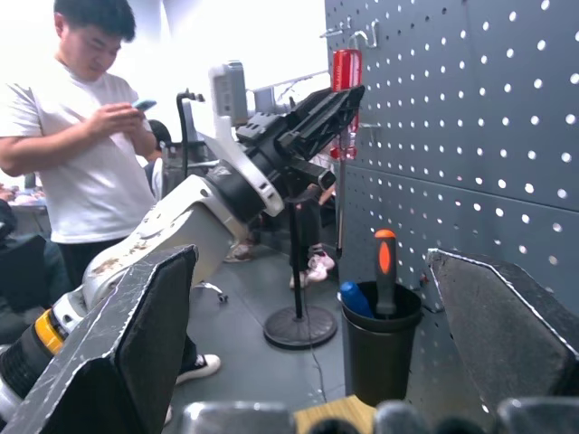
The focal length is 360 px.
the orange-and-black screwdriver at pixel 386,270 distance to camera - 40 centimeters
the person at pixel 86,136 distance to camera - 96 centimeters
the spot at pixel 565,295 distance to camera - 26 centimeters
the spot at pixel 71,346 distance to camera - 6 centimeters
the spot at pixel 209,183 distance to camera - 24 centimeters
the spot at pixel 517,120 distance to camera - 27 centimeters
